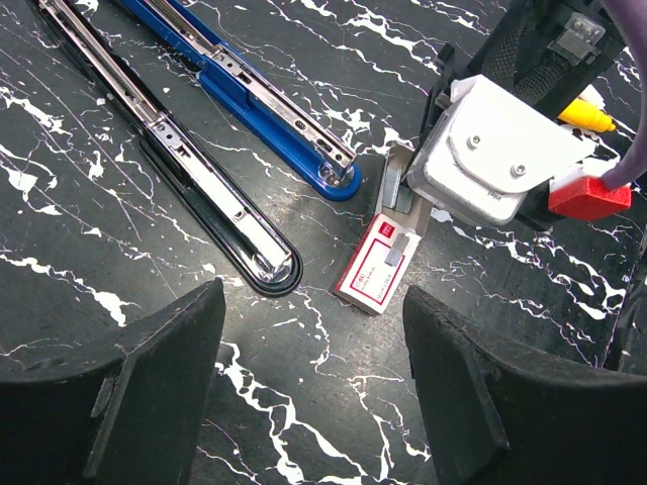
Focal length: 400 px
the depth at point x=213, y=300, in m?
Answer:
Approximately 0.135 m.
Which is at less depth: point x=590, y=208 or point x=42, y=49?
Answer:
Point x=590, y=208.
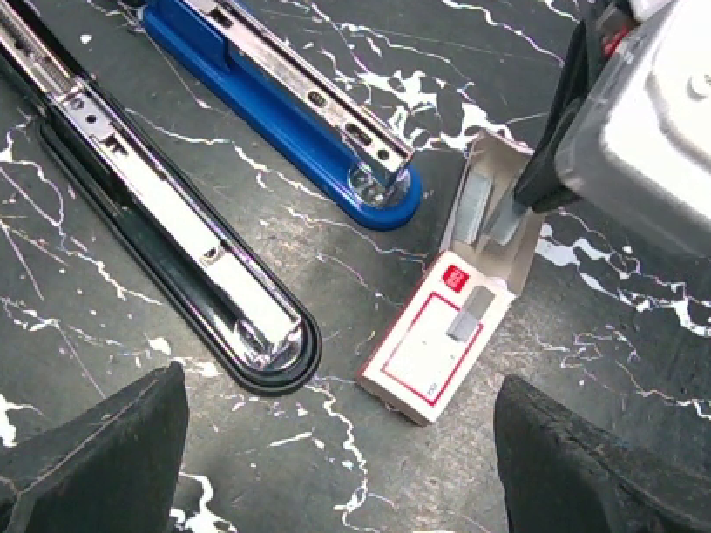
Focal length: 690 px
the depth at point x=101, y=528, in m?
Answer:
Approximately 0.097 m.
Which is at less depth: point x=446, y=211 or point x=621, y=140?
Answer:
Point x=621, y=140.
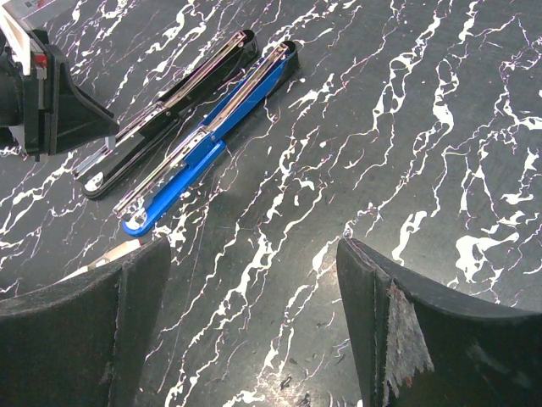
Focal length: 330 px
the depth at point x=286, y=28, in m?
Answer:
Approximately 0.424 m.
Which is at less depth: point x=161, y=349 or point x=404, y=275?
Answer:
Point x=404, y=275.
